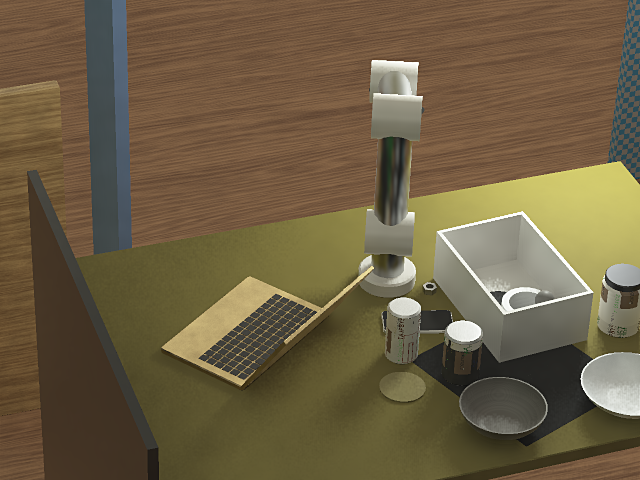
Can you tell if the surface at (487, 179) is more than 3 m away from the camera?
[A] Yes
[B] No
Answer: A
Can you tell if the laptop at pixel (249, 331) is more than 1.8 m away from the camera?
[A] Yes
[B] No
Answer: A
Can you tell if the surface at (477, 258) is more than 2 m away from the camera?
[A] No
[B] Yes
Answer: B
